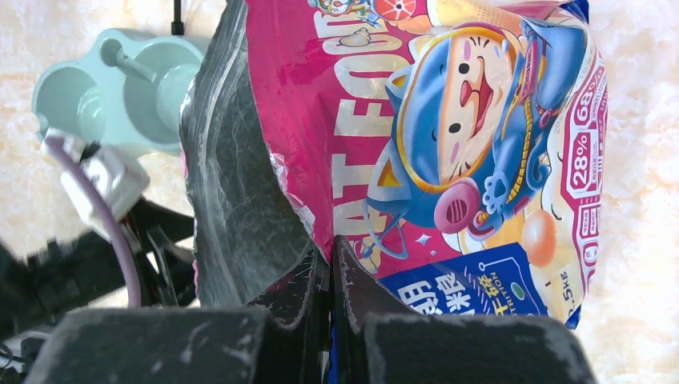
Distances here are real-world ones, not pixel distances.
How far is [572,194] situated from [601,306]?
231 millimetres

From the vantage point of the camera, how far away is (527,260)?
0.681 feet

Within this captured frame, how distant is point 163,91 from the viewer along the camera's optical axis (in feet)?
1.517

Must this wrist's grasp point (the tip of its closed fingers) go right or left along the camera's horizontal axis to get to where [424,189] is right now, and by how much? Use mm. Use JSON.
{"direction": "right", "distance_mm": 46}

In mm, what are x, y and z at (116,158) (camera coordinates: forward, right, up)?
(246, -161, 26)

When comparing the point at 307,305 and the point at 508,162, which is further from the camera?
the point at 508,162

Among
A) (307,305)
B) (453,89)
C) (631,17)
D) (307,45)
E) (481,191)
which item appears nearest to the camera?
(307,305)

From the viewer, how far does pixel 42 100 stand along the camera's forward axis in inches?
18.52

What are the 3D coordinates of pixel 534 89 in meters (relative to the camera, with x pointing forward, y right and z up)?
(0.196, 0.111, 0.060)

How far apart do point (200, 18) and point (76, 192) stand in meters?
0.313

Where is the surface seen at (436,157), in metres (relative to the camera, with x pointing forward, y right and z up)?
(0.172, 0.048, 0.019)

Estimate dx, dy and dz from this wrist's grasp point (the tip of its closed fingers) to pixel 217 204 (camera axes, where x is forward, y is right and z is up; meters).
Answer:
(0.001, -0.049, 0.016)

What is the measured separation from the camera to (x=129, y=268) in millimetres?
268

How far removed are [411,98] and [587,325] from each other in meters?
0.376

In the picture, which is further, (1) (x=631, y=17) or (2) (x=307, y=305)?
(1) (x=631, y=17)

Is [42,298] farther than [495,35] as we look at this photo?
Yes

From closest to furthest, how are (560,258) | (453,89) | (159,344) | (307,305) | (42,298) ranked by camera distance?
(159,344) → (307,305) → (453,89) → (560,258) → (42,298)

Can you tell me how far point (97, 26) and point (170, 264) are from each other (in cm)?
41.8

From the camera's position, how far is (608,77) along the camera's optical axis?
35.0cm

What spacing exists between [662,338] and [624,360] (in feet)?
0.144

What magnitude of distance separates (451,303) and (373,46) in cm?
12.8

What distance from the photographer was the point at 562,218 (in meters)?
0.224

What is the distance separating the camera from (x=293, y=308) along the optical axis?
0.073 metres

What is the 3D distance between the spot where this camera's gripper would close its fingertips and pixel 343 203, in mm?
17

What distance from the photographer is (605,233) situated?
1.197 feet

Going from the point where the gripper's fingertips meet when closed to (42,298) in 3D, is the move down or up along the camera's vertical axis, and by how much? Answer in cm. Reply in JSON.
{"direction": "down", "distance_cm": 5.6}

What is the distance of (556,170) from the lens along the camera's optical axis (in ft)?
0.716
